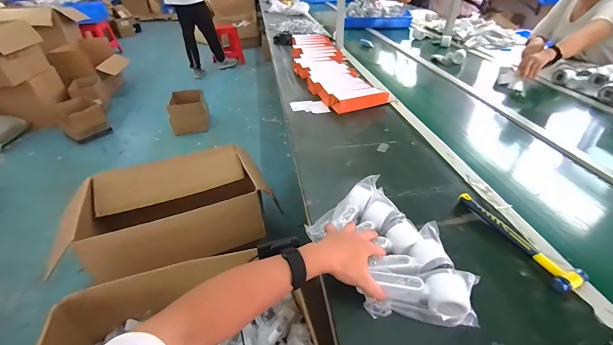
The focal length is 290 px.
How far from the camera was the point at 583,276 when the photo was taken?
48.9 cm

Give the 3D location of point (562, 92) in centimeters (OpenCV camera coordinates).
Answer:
(102.7, -31.9, 117.7)

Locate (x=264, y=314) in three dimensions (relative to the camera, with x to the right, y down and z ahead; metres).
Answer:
(-0.124, 0.415, 0.857)

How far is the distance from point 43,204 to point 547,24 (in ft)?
10.089

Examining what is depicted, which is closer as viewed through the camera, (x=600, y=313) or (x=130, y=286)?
(x=600, y=313)

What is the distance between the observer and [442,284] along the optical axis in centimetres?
45.0

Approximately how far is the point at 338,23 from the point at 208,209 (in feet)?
4.571

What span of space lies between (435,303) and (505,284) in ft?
0.514

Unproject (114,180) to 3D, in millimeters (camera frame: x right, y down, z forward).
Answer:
(-888, 36, 1348)

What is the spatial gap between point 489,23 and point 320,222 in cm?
184.8

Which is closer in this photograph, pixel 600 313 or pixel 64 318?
pixel 600 313

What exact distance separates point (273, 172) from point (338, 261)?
1.645m

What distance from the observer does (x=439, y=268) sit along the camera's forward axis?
467mm

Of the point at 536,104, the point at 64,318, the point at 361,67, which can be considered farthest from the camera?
the point at 361,67

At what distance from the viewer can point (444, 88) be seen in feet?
6.247

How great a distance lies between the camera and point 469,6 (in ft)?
7.474

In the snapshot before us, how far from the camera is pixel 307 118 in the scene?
3.371 ft

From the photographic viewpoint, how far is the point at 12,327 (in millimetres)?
1222

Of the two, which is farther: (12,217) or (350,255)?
(12,217)

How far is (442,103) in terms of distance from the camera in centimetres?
194.4

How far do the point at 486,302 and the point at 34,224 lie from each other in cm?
225.1

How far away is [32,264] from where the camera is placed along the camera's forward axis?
4.902 ft

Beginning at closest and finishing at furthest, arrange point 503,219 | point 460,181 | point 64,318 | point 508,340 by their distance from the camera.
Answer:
1. point 508,340
2. point 503,219
3. point 460,181
4. point 64,318
